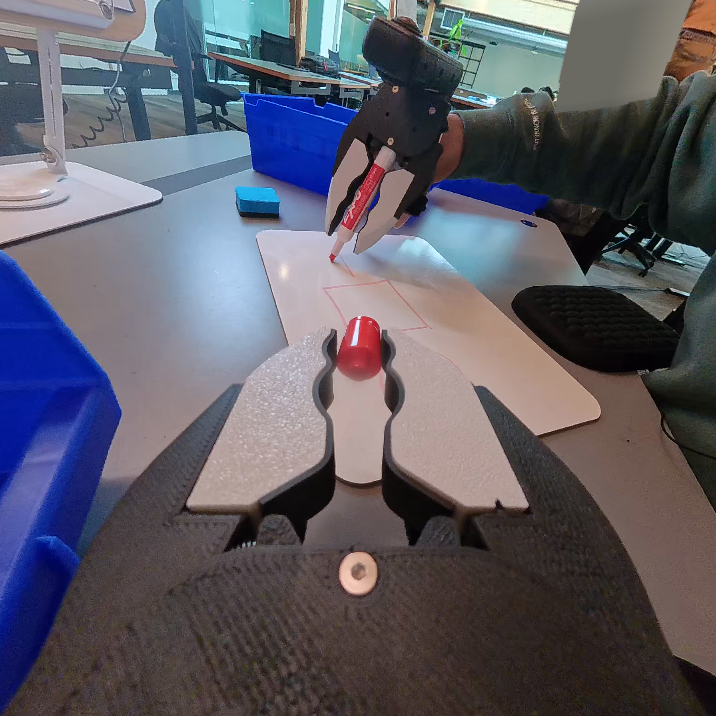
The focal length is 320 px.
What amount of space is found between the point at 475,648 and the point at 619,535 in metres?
0.199

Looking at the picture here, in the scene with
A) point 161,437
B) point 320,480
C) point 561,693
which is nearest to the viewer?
point 561,693

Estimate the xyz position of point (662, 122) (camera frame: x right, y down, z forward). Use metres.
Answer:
(0.312, -0.241, 0.322)

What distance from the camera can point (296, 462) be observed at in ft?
0.236

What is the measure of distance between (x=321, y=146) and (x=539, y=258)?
0.371 meters

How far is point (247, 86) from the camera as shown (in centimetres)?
396.2

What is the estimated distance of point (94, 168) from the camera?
0.424m

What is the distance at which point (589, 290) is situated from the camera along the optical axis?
37.9 centimetres

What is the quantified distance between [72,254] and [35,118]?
8.171 ft

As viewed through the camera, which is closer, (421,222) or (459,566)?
(459,566)

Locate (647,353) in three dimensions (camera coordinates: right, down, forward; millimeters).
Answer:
(274, -5, 301)

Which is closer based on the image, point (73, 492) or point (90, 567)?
point (90, 567)

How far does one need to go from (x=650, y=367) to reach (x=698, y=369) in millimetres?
67

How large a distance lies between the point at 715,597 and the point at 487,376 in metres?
0.163

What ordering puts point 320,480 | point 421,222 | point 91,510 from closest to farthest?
1. point 320,480
2. point 91,510
3. point 421,222

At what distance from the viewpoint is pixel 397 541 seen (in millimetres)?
157

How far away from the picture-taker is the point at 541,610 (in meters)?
0.046

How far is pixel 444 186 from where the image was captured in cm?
71.5

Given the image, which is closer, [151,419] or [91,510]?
[91,510]

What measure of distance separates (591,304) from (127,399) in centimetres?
43.4

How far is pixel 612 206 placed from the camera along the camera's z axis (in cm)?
38.4

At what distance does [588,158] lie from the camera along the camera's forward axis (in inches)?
13.50

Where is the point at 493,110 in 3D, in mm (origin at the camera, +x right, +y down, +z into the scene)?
(146, -264, 337)
